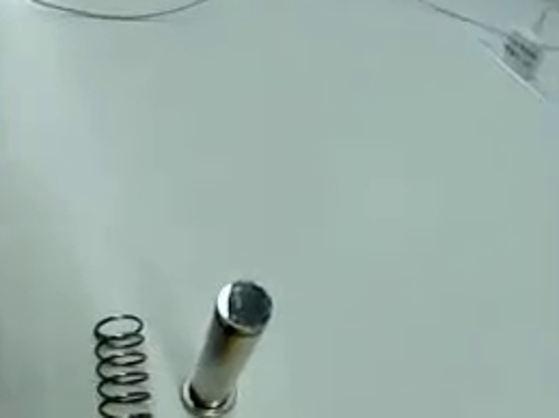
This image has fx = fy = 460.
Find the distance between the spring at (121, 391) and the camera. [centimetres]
The camera is 12.1 centimetres from the spring at (121, 391).

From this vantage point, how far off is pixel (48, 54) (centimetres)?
Around 23.0 centimetres.

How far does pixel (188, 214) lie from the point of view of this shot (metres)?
Roughly 0.172 metres.

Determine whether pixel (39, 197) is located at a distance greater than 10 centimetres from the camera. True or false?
True

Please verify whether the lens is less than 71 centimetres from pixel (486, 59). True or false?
True

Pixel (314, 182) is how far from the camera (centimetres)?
Looks like 20.0 centimetres.

